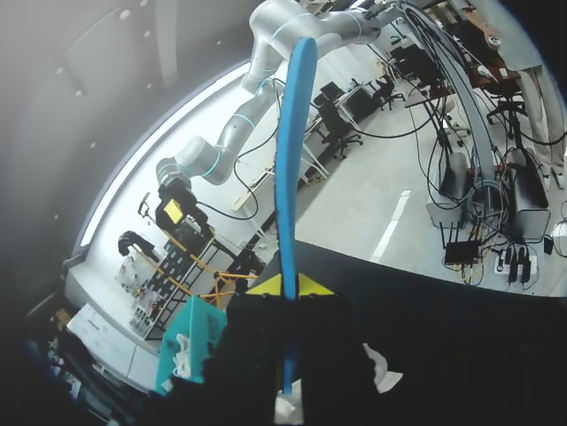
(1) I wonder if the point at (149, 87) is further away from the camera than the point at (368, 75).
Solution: No.
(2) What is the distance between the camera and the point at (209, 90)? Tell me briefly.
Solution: Close to 2.4 m.
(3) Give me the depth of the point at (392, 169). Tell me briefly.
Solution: About 1.8 m.
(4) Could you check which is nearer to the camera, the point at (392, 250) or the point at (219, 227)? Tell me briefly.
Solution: The nearer one is the point at (392, 250).
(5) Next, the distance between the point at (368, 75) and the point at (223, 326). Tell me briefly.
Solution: About 4.9 m apart.
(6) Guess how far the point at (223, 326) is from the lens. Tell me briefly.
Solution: 0.5 m.
